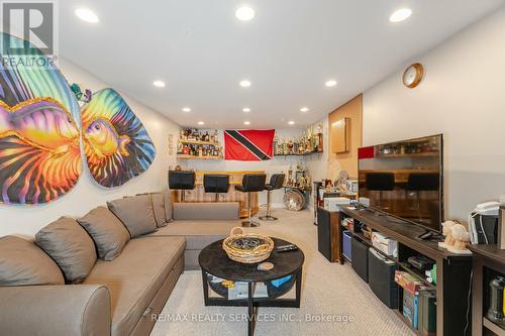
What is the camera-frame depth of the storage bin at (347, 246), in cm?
261.3
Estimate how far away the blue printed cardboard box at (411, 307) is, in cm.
160.9
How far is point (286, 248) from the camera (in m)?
1.98
